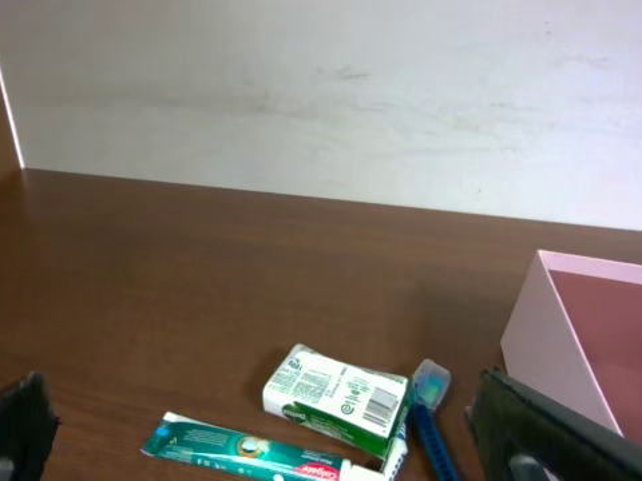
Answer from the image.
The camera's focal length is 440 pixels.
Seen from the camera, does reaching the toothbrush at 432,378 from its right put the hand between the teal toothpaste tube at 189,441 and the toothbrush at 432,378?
No.
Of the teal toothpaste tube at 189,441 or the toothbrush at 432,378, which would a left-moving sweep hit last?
The teal toothpaste tube.
